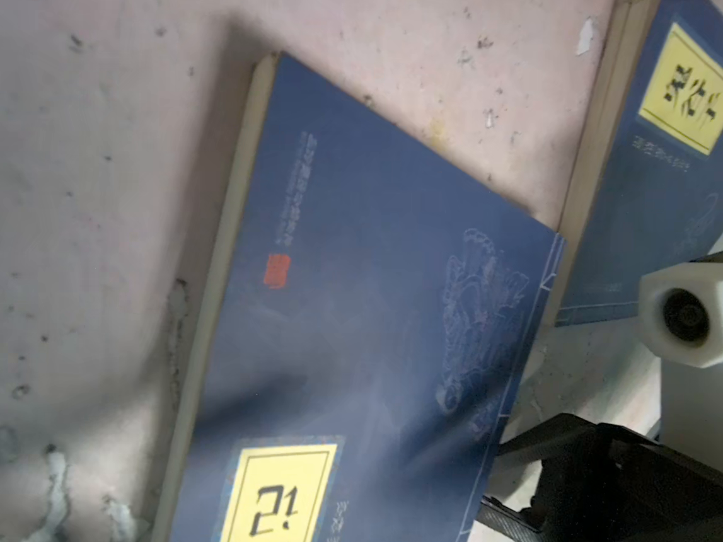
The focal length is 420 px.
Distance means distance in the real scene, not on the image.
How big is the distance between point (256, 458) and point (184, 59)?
8.3cm

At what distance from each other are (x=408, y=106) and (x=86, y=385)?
10.4 centimetres

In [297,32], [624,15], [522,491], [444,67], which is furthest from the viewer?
[522,491]

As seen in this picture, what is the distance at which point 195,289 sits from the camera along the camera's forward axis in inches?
3.77

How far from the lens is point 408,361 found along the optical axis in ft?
0.420

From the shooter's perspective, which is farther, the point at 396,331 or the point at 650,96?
the point at 650,96

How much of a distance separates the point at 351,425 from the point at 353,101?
0.079 m

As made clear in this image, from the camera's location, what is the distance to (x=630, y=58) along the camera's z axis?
0.180 meters

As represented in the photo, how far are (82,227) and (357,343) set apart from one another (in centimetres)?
6.8

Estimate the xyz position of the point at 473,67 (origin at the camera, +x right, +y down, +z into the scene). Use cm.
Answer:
(3.3, -5.6, 14.1)

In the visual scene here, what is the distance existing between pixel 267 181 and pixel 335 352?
0.142ft

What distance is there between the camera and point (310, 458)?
0.110 m

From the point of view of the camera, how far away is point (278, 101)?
0.092m

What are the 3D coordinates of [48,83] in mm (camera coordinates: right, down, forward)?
(-53, -29, 75)

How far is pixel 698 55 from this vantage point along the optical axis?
0.203 metres

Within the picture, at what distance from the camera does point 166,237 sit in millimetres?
90

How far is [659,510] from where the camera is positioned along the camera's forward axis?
0.157 m

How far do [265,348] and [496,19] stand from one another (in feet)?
0.383

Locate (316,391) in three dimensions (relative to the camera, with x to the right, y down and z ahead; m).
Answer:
(-0.012, 0.030, 0.108)

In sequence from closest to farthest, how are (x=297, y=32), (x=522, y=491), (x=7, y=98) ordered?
(x=7, y=98), (x=297, y=32), (x=522, y=491)

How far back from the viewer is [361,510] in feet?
0.415

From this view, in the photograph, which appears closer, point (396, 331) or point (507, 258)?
point (396, 331)

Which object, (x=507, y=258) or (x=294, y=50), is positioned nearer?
(x=294, y=50)
